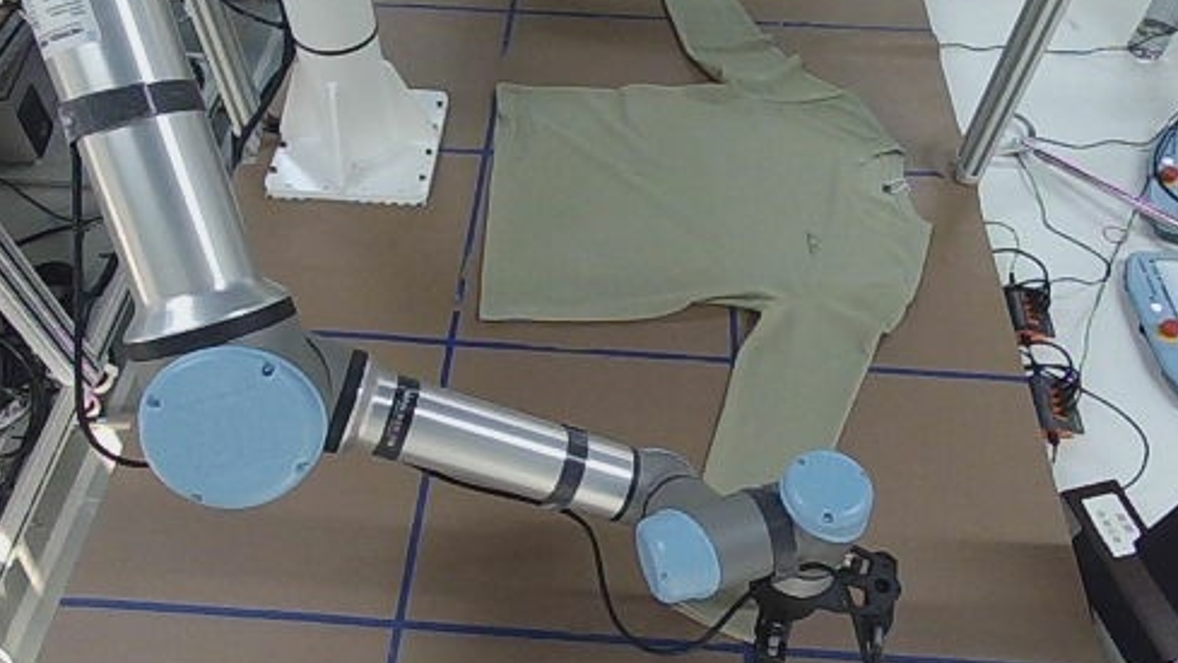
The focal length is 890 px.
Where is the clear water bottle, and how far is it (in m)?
(1174, 1), 1.861 m
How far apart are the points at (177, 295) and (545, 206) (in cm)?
87.9
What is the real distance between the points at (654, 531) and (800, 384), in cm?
55.6
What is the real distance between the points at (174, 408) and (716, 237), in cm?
95.3
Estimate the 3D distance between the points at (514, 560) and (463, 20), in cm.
111.1
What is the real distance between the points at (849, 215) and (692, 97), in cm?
36.3
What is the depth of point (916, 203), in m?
1.417
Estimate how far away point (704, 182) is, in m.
1.443
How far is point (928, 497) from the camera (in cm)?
111.7
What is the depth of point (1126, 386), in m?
1.343
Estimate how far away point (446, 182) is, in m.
1.451
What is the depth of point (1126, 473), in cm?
125.1
